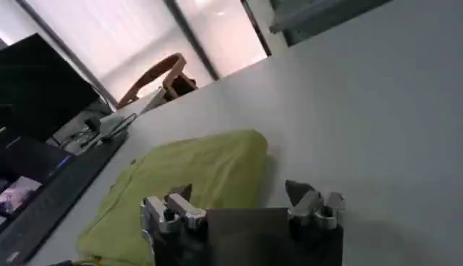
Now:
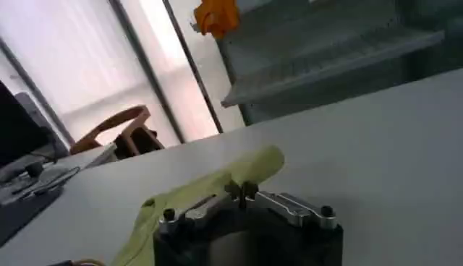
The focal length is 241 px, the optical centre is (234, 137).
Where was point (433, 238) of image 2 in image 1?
out of view
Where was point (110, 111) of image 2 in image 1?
[144, 65]
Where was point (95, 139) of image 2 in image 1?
[137, 94]
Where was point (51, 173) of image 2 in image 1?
[110, 123]
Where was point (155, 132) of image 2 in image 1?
[194, 80]
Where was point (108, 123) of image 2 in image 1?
[145, 78]
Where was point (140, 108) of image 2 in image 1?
[175, 56]
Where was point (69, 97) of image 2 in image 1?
[104, 56]
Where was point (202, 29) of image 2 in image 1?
out of view
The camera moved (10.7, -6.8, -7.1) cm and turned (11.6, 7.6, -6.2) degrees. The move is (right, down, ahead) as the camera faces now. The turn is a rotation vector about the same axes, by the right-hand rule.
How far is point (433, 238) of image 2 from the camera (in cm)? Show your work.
Same point in image 1: out of view, so can't triangulate
Estimated depth: about 20.7 cm
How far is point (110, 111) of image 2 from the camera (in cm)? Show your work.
Same point in image 1: (144, 65)
Lens distortion: small
Corrected for the turn = (144, 65) rotated by (-11.6, -7.6, 6.2) degrees = (116, 102)
Disparity in y = 102 - 111 = -9 px, too small to triangulate
Estimated depth: about 213.5 cm
